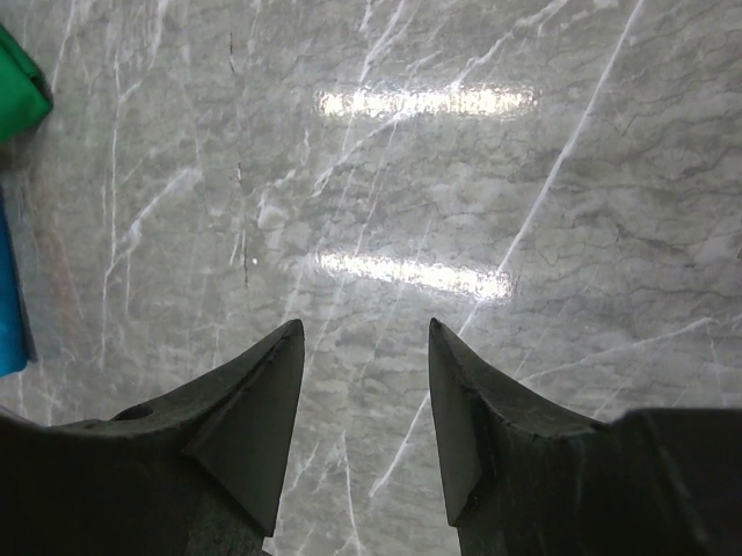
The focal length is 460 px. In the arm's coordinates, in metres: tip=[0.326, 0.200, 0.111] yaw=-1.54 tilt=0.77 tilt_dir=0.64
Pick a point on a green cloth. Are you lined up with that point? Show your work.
Green cloth: pixel (24, 99)
Spot straight below the gripper: (466, 268)
Offset right in the image ≈ -0.353 m
Offset up in the image ≈ 0.098 m
Image right, in the arm's axes = (cos(yaw), sin(yaw)) = (cos(-1.54), sin(-1.54)) = (0.031, -1.000)
Image up, in the arm's axes = (-sin(yaw), cos(yaw)) = (1.000, 0.031)
Move = offset right · image right + offset up · image up = -0.353 · (0.031, -1.000) + 0.098 · (1.000, 0.031) = (0.087, 0.356) m
Goal = tip + move = (0.326, 0.200) + (0.087, 0.356) = (0.413, 0.556) m
Distance to move = √(0.087² + 0.356²) = 0.366 m
Lined up (within 0.02 m)? 0.366 ≥ 0.02, so no
